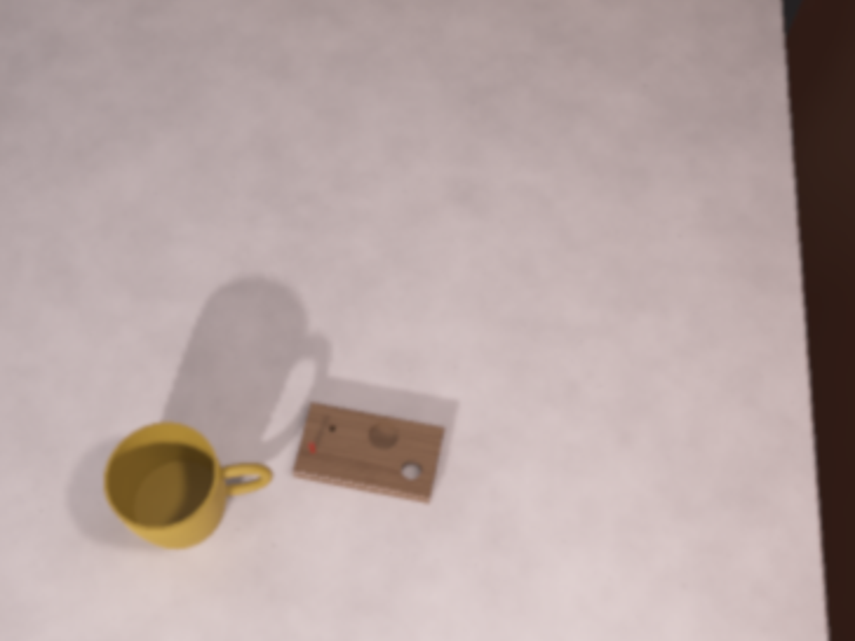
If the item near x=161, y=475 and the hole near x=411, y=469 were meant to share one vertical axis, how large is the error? 0.196 metres
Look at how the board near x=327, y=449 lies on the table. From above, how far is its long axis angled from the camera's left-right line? 11 deg
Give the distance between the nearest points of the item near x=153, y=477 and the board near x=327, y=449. 0.024 metres
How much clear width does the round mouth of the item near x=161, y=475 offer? 0.084 metres
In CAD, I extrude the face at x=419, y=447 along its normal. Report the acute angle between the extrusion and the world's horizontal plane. 89 deg
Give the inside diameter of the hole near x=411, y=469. 0.017 metres
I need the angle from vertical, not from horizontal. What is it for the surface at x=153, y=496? 90 deg
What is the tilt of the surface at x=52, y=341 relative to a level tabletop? 0 deg
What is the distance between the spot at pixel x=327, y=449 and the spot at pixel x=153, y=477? 0.148 metres
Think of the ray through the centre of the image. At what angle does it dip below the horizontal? 62 deg
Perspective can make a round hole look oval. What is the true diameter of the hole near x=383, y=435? 0.026 metres
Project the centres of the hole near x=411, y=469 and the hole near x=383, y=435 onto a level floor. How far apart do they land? 0.038 metres
